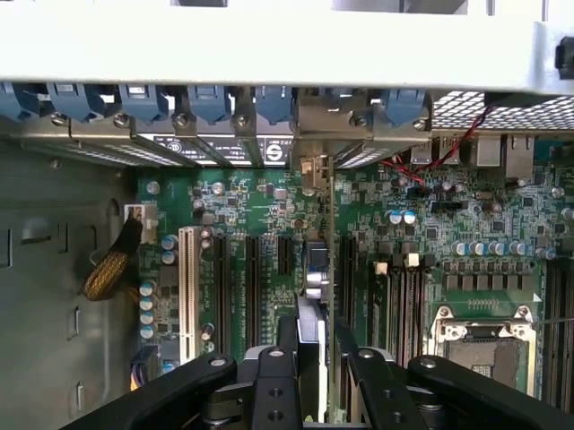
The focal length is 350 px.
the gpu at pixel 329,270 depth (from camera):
14.6 centimeters.
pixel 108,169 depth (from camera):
20.3 centimeters.
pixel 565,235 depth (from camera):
23.8 centimeters.
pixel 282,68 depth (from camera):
7.7 centimeters.
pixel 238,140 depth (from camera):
12.8 centimeters.
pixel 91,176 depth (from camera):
18.5 centimeters.
